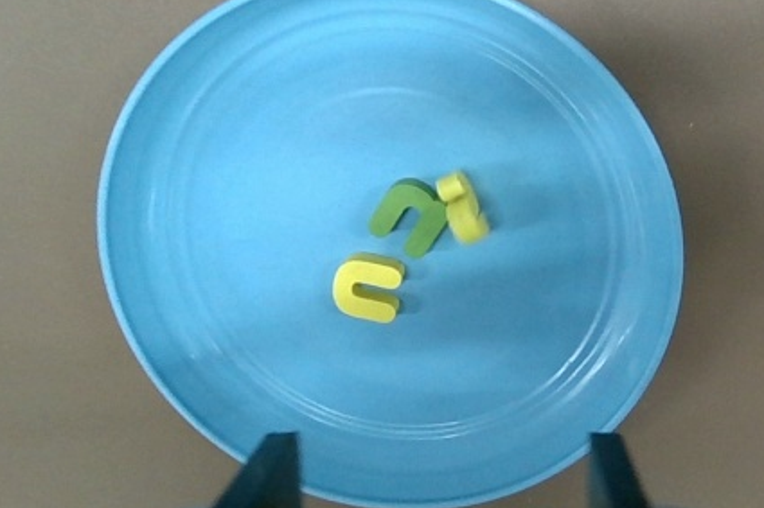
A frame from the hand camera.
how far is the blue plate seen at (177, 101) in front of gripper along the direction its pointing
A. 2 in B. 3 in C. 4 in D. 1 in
B.
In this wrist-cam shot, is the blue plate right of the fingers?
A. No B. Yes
A.
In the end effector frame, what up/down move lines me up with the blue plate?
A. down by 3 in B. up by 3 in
B.
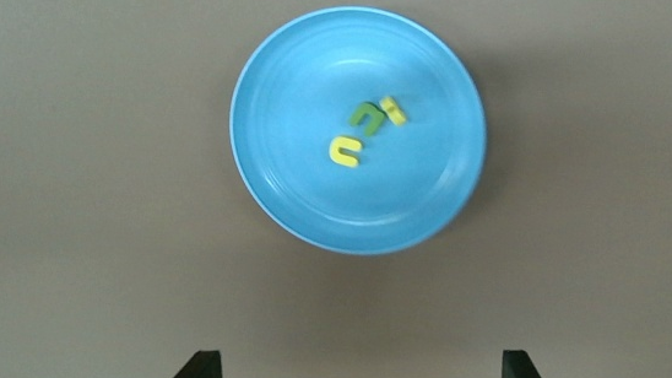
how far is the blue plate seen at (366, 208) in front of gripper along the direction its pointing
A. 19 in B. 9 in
B.
